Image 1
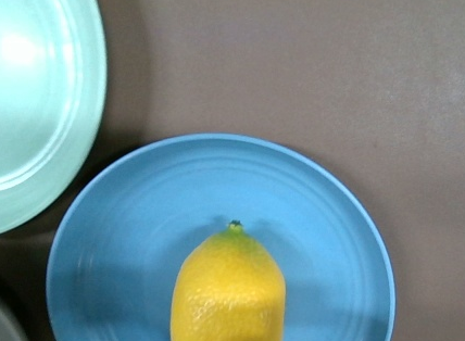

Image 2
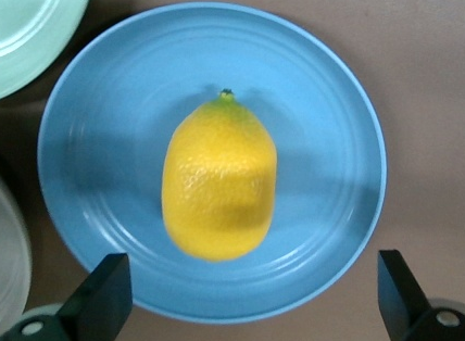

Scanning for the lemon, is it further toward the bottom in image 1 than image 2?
yes
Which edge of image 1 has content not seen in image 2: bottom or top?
top
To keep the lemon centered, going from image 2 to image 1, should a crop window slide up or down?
down
